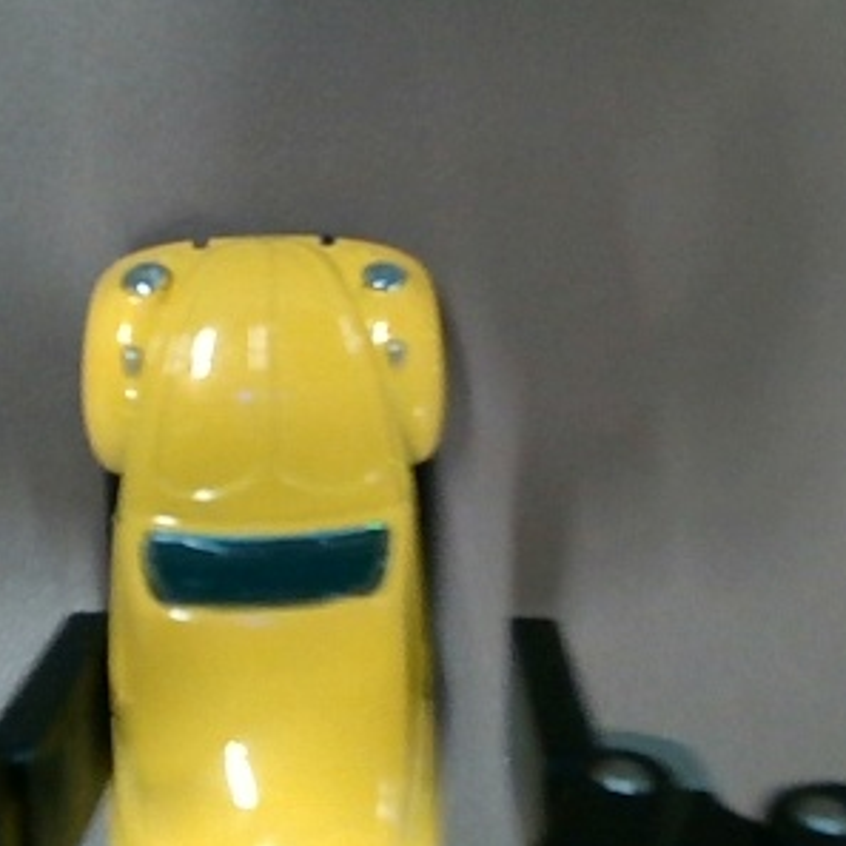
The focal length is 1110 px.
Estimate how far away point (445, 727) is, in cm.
17.5
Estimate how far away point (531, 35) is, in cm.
16.3
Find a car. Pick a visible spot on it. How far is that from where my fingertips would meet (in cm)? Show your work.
Where the fingertips would meet: at (321, 673), depth ~ 16.4 cm
Car: at (263, 368), depth ~ 14.1 cm
Forward = object depth - fingertip depth = 14.1 - 16.4 = -2.3 cm
Right of the fingertips ~ -0.6 cm
Down from the fingertips ~ -4.7 cm
Straight-line distance = sqrt(forward**2 + right**2 + down**2) = sqrt((-2.3)**2 + (-0.6)**2 + (-4.7)**2) = 5.3 cm
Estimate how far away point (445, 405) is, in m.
0.169
